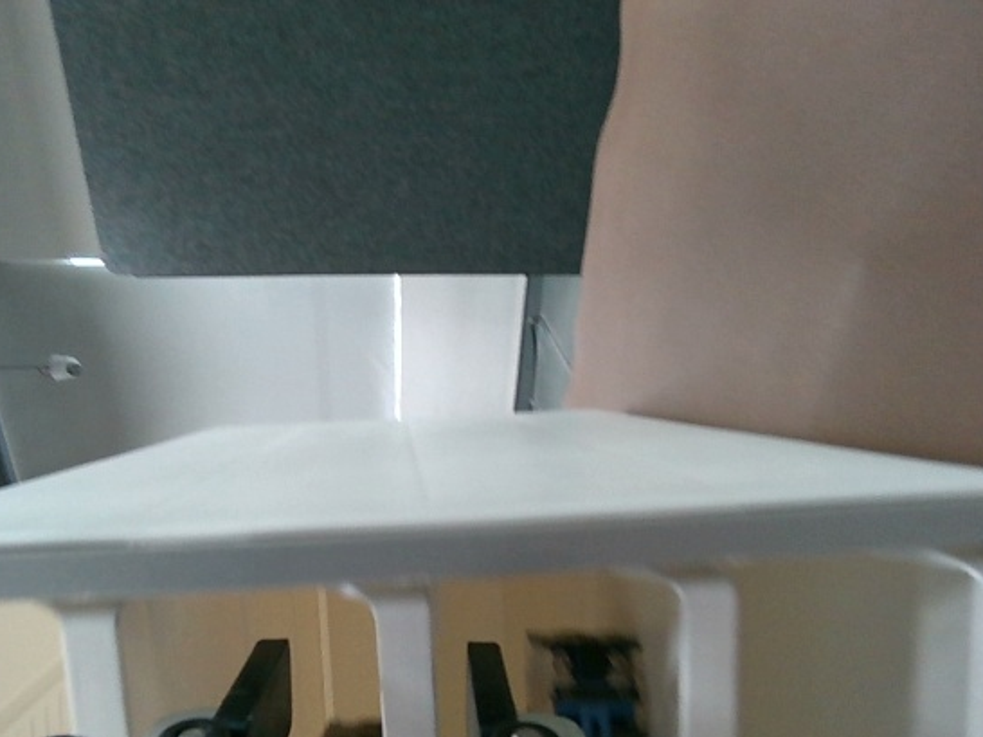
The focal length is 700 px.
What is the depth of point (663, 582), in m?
0.154
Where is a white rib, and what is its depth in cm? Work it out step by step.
Pixel: (404, 723)
Opposite edges: (385, 729), (437, 725)
Size in the image = sqrt((437 - 385)**2 + (729 - 725)**2) = 52 px
Real size ~ 1.1 cm
Distance from the camera = focal length * real size / size in the image = 700 * 1.1 / 52 = 14.8 cm
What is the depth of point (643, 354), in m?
0.446
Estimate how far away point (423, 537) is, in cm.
13.9
